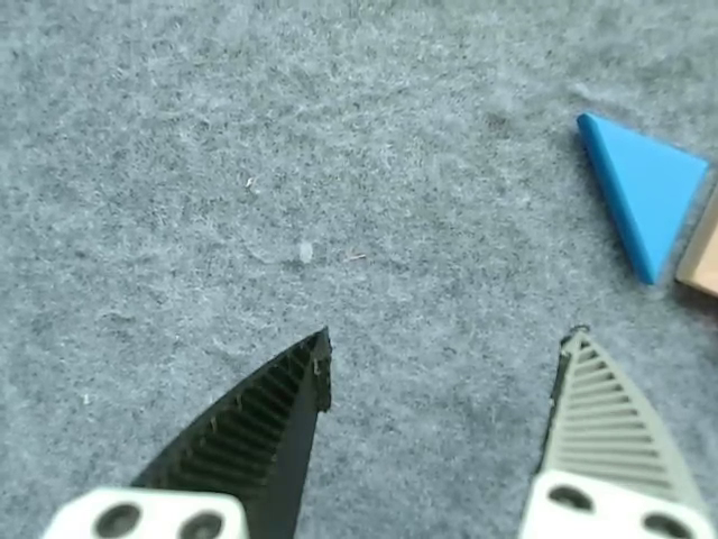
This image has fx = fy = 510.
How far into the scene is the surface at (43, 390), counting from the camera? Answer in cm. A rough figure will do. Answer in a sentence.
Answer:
The surface at (43, 390) has a depth from the camera of 16 centimetres.
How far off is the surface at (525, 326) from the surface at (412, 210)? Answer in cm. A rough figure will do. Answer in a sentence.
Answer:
The direct distance between the surface at (412, 210) and the surface at (525, 326) works out to 5 centimetres.
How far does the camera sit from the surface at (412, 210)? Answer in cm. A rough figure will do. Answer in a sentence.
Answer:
In camera coordinates, the surface at (412, 210) has a depth of 14 centimetres.
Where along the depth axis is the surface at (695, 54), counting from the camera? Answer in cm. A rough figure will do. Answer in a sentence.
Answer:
In this image, the depth of the surface at (695, 54) is roughly 13 centimetres.
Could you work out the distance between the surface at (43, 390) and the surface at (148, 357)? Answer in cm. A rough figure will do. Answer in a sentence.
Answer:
distance from the surface at (43, 390) to the surface at (148, 357) is roughly 4 centimetres
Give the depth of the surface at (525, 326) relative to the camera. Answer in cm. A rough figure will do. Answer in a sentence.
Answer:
The camera depth at the surface at (525, 326) is 14 centimetres.
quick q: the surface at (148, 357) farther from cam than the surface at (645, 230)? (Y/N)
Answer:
Y
